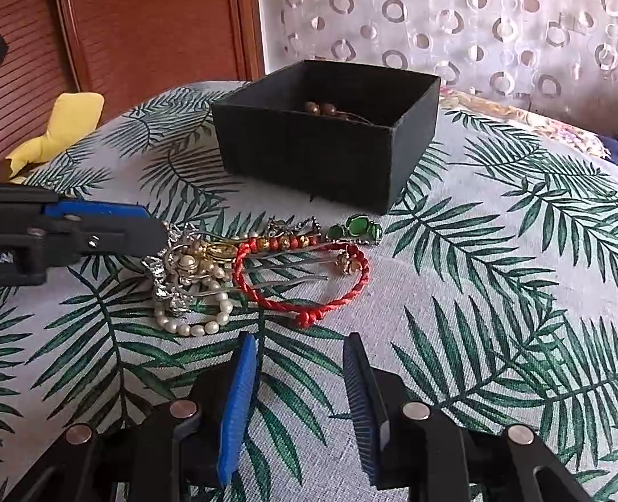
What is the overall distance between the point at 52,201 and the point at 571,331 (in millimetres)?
278

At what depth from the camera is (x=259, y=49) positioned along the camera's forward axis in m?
2.083

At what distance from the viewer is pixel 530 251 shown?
17.7cm

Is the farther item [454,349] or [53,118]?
[53,118]

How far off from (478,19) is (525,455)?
2.089 m

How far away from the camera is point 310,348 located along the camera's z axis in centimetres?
14.4

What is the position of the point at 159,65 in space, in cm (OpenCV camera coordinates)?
(-46.9, -59.1, 92.2)

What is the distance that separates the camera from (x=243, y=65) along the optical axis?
1.288 metres

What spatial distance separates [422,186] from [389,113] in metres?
0.086

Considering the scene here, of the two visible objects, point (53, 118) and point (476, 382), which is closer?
point (476, 382)

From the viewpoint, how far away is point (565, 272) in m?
0.163

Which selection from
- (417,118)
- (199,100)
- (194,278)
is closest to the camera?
(194,278)

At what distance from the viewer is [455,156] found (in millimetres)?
258

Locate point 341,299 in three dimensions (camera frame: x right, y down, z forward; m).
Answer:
(0.015, 0.022, 0.157)

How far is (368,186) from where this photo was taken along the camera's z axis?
196 mm

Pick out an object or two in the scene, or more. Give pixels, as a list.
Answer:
- red cord bracelet (301, 283)

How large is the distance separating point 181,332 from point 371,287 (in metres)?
0.092

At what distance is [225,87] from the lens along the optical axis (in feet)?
1.390
